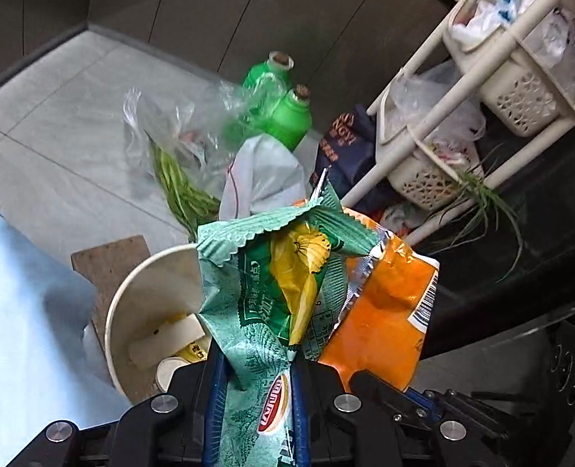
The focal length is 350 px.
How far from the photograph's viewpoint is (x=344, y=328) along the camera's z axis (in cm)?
19.1

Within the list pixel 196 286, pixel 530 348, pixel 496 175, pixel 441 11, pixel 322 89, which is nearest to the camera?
pixel 196 286

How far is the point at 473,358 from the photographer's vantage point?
127.5 centimetres

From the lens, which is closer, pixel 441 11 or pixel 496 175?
pixel 496 175

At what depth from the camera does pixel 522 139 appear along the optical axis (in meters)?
0.570

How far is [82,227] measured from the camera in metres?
0.738

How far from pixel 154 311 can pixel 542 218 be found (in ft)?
2.245

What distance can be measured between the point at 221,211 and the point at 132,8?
907 mm

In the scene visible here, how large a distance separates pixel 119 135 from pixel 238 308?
3.268 feet

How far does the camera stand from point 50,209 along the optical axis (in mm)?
714

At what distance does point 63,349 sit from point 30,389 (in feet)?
0.107

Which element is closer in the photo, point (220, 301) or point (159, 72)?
point (220, 301)

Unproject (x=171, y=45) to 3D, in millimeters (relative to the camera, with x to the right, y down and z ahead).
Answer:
(-413, -710, 1104)

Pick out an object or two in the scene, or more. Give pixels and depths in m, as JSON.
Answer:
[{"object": "green chip bag", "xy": [265, 323], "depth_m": 0.103}, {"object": "white basket rack", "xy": [518, 64], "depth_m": 0.427}]

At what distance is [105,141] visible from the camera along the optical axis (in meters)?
0.881

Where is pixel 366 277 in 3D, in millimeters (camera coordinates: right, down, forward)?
(42, 23, 181)

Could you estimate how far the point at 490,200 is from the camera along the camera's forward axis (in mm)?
589

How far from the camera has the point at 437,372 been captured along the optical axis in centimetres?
113.5
